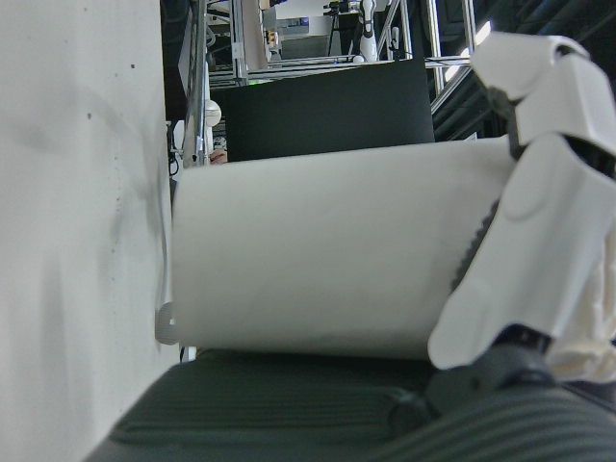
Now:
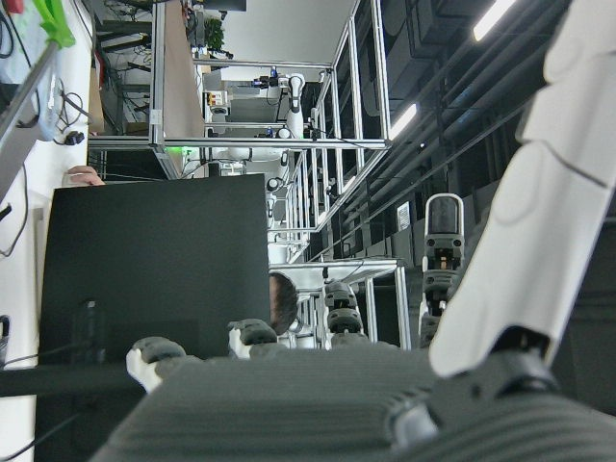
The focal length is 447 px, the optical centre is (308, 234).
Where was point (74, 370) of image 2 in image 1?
hidden
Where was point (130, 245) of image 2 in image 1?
[302, 135]
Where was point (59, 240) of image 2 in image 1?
[236, 135]
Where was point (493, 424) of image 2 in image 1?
on the gripper
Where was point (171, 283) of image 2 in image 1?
hidden
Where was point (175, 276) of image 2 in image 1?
hidden
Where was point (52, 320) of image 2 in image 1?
hidden
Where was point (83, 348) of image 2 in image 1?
hidden
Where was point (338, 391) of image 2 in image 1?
moved
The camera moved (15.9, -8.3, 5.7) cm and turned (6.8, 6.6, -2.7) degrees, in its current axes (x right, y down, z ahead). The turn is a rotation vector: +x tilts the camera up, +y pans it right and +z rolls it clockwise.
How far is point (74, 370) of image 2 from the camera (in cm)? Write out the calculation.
Same point in image 1: hidden, so can't triangulate
Estimated depth ≈ 48.7 cm
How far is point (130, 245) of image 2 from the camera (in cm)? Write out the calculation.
Same point in image 1: (302, 135)
Lens distortion: small
With the camera's turn undone = (302, 135) rotated by (-6.8, -6.6, 2.7) degrees = (254, 188)
Shift in x = 254 − 130 = 124 px
Pixels from centre = 254 − 308 = -54 px
Depth = (focal length × move right − pixels from centre × move ahead) ÷ shift = (447 × 15.9 − (-54) × 5.7) ÷ 124 = (7107.3 − (-307.8)) ÷ 124 = 7415.1 ÷ 124 = 59.8 cm
